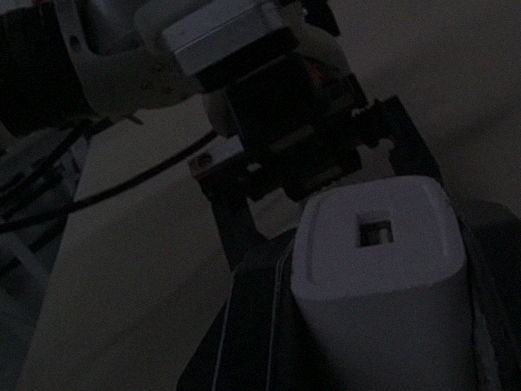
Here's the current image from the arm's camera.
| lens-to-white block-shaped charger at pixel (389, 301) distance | 6.9 centimetres |
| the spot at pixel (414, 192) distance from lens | 8.5 centimetres |
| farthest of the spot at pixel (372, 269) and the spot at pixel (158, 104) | the spot at pixel (158, 104) |
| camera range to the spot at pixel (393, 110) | 22.1 centimetres |
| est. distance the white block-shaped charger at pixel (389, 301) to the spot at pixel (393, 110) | 16.2 centimetres |
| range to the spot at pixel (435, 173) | 20.5 centimetres |
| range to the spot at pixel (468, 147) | 26.2 centimetres |
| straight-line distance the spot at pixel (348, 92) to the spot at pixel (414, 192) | 14.0 centimetres |
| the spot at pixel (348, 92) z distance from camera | 22.0 centimetres |
